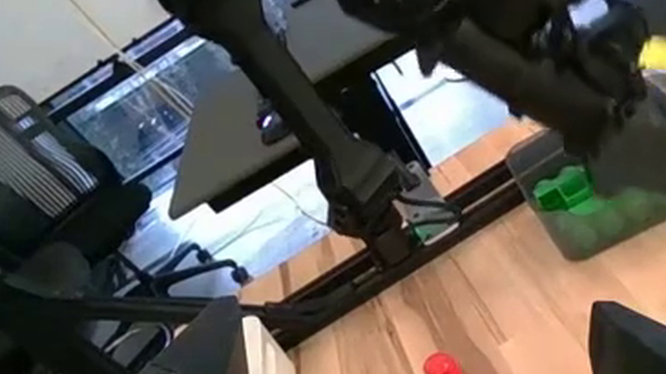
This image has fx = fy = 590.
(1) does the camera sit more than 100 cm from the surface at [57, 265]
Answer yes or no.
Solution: yes
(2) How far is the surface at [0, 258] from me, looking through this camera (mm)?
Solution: 2374 mm
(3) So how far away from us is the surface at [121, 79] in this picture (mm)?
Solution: 3170 mm
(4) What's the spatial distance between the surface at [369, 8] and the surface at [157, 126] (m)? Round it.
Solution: 3.03 m
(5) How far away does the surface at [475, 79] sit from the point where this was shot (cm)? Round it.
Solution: 38 cm
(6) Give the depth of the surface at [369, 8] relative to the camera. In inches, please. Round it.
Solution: 16 in
